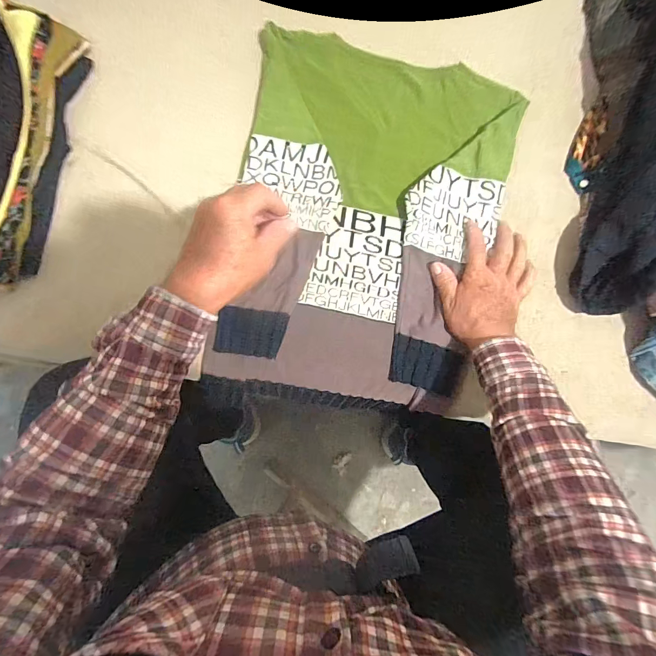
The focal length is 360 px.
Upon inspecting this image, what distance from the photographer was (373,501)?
0.827 meters

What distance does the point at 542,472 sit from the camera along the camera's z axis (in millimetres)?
324

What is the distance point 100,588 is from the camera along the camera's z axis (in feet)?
0.857

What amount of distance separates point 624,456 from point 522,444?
744mm

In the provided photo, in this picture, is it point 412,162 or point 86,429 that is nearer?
point 86,429

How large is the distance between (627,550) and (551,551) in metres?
0.050

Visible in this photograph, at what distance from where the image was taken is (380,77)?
490 mm

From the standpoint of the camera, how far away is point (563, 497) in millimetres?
304

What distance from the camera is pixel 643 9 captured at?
0.443m

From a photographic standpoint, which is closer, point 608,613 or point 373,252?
point 608,613

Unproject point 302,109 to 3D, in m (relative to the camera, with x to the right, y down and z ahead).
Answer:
(-0.034, -0.292, 0.479)

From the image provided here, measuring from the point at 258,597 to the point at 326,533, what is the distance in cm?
14.4

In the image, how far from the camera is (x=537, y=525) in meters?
0.309

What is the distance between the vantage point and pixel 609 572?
26.0cm

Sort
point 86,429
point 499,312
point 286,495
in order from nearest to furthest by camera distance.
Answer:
point 86,429 < point 499,312 < point 286,495

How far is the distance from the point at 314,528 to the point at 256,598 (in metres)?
0.138

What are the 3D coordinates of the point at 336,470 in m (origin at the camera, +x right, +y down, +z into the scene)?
(0.019, 0.325, 0.817)

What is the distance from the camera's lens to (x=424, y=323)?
47.8 centimetres

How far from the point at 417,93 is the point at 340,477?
2.438 feet

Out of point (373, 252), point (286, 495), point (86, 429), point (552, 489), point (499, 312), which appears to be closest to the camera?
point (86, 429)

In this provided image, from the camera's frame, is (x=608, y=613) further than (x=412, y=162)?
No

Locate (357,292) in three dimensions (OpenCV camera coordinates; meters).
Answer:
(0.040, -0.048, 0.481)

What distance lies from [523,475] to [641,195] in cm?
39.1
